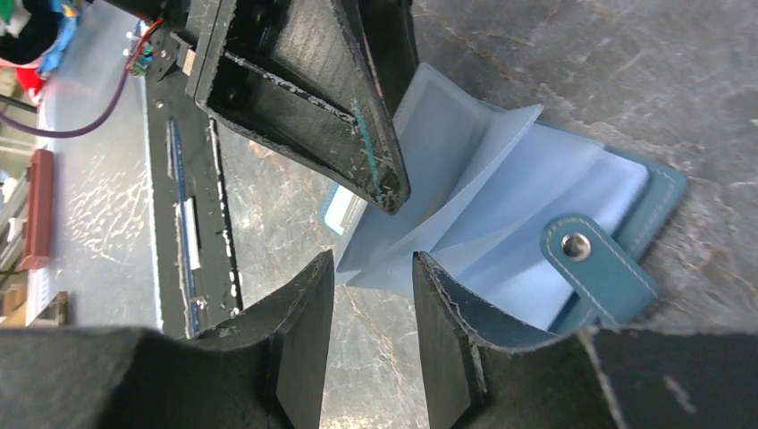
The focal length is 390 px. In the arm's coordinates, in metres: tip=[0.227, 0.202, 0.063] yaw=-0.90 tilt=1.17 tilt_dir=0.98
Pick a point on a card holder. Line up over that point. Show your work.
Card holder: pixel (509, 176)
Spot straight below the gripper: (404, 262)
Error right in the picture ≈ 0.041 m
Error up in the picture ≈ 0.037 m
Picture right, in the arm's axes = (cos(yaw), sin(yaw)) = (cos(-0.90), sin(-0.90)) = (0.622, -0.783)
Picture up, in the arm's axes = (-sin(yaw), cos(yaw)) = (0.783, 0.622)
Move = error right × picture right + error up × picture up = 0.041 × (0.622, -0.783) + 0.037 × (0.783, 0.622) = (0.054, -0.009) m
New position = tip + move = (0.227, 0.202) + (0.054, -0.009) = (0.281, 0.193) m
Distance to move = √(0.054² + (-0.009)²) = 0.055 m
Lined up before moving (within 0.02 m)? 0.055 ≥ 0.02, so no
